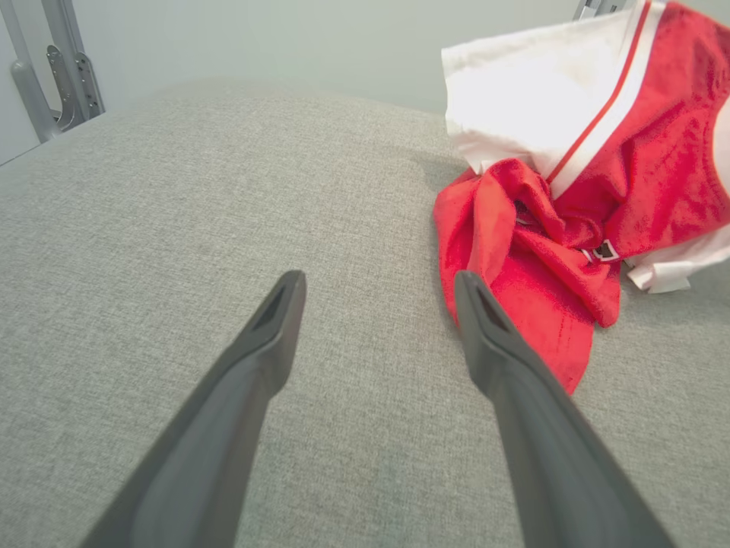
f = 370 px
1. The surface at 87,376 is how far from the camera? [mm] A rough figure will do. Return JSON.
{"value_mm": 163}
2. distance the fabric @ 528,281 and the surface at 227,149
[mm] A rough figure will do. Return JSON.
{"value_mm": 244}
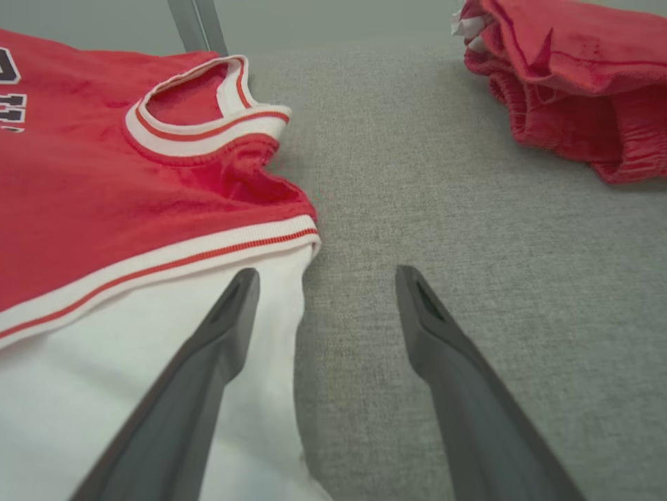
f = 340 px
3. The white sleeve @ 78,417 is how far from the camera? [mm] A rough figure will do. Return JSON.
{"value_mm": 107}
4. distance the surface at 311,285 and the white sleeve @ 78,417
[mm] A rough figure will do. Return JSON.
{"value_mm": 91}
